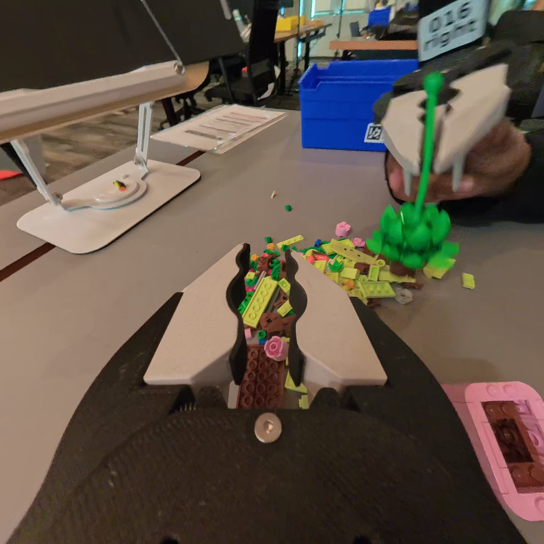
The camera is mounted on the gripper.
(1) At what distance from the camera does the pink brick-built box seen at 506,441 appear, in millimetres?
Solution: 115 mm
(2) Between the brown plate seen at 262,379 and the blue bin seen at 338,103, which is nearer the lens?
Solution: the brown plate
(3) Tell me whether the spot at 296,91 is closer to the camera than the pink flower seen at 275,347.
Solution: no
(4) Find out if the spot at 283,347 is farther than 400 mm from the camera
Solution: no
(5) What's the camera depth reading for the spot at 129,174, in millimetres?
Solution: 383 mm
